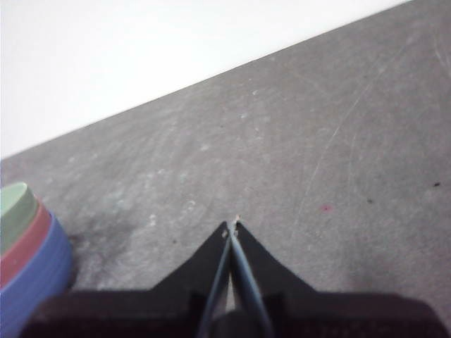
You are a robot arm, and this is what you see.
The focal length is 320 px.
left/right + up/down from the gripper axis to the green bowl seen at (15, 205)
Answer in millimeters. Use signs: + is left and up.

(190, -61)

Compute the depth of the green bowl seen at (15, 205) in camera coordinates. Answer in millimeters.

282

